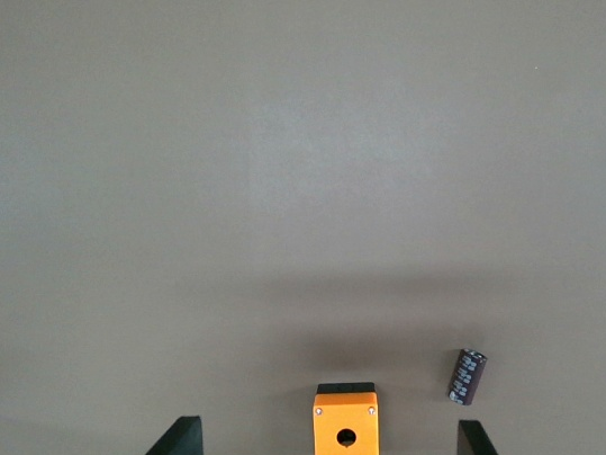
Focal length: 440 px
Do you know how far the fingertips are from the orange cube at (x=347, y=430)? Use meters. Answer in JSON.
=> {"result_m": 0.359}
